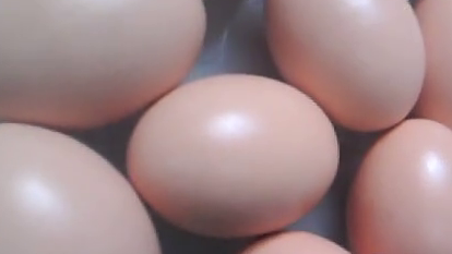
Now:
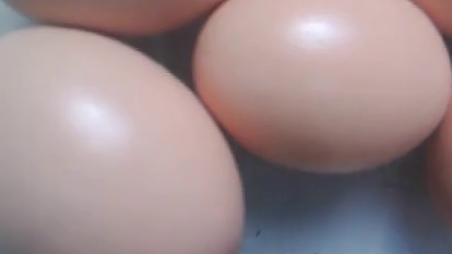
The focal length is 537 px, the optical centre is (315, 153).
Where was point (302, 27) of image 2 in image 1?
[217, 120]
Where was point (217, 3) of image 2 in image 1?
[151, 102]
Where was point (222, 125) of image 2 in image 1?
[146, 202]
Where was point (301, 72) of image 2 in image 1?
[217, 160]
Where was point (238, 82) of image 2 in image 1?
[163, 168]
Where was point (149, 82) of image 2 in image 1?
[85, 168]
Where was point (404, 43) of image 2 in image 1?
[304, 137]
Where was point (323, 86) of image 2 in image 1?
[235, 172]
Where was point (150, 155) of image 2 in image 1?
[81, 229]
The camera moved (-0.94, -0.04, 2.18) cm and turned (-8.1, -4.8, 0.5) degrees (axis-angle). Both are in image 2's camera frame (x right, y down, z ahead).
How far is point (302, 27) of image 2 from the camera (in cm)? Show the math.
In image 1: (217, 120)
Lens distortion: small
With the camera's turn undone = (217, 120) rotated by (8.1, 4.8, -0.5) degrees = (261, 44)
Parallax in x = 261 - 302 = -41 px
Pixels from centre = 261 - 315 = -54 px
Depth = (focal length * move right - pixels from centre * move ahead) / parallax = (537 * (-0.94) - (-54) * 2.18) / (-41) = (-504.78 - (-117.72)) / (-41) = -387.06 / (-41) = 9.4 cm
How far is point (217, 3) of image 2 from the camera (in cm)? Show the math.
In image 1: (151, 102)
Lens distortion: small
With the camera's turn undone = (151, 102) rotated by (8.1, 4.8, -0.5) degrees = (195, 27)
Parallax in y = 27 - 3 = 24 px
Pixels from centre = 27 - 153 = -126 px
Depth = (focal length * move down - pixels from centre * move ahead) / parallax = (537 * (-0.04) - (-126) * 2.18) / 24 = (-21.48 - (-274.68)) / 24 = 253.2 / 24 = 10.5 cm
